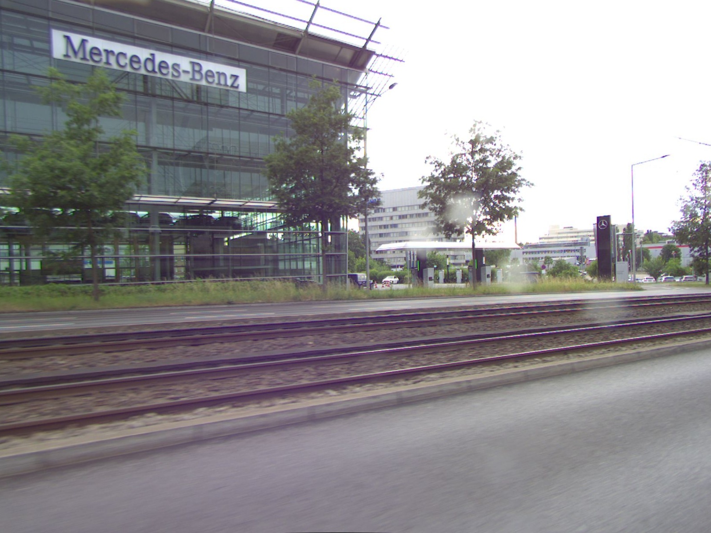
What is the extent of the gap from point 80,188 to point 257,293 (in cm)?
890

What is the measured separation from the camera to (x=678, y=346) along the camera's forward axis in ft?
27.4

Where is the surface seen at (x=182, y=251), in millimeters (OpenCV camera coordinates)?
(-13190, -1131, 32889)

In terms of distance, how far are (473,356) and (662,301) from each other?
48.5 feet

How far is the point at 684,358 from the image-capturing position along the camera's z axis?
7.53m

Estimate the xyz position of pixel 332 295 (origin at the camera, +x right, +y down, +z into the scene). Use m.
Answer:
(-1.28, 1.52, 24.16)

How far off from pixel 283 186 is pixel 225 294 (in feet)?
20.1

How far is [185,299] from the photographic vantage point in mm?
19766

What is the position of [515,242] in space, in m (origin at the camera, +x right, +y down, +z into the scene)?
(18.06, -2.59, 50.18)

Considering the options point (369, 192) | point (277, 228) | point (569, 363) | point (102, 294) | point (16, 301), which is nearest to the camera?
point (569, 363)

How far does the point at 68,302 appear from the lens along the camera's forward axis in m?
17.4

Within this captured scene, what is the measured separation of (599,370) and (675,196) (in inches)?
2203

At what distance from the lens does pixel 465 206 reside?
29.9 meters

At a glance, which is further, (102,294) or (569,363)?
(102,294)

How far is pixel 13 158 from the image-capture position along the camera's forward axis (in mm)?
16682

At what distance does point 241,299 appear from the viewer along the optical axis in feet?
69.5

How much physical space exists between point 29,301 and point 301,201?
12.6 metres

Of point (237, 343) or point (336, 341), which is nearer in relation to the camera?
point (237, 343)

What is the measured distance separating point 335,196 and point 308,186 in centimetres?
152

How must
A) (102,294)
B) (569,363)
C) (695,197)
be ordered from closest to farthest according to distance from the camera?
(569,363), (102,294), (695,197)

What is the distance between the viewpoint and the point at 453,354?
821 cm

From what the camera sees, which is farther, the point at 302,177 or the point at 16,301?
the point at 302,177

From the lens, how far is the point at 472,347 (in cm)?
877
